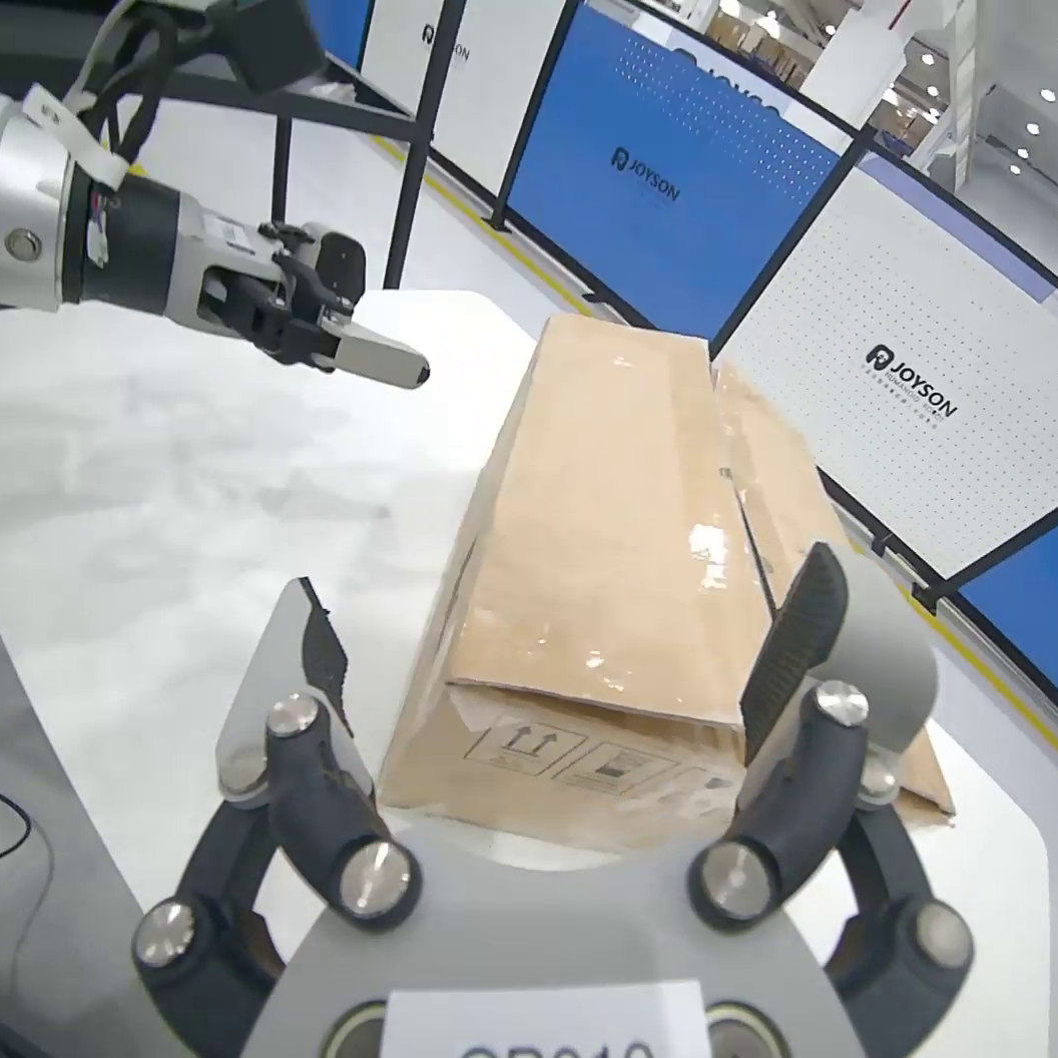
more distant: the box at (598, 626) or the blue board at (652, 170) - The blue board
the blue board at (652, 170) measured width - 98 cm
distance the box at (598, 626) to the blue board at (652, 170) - 263 cm
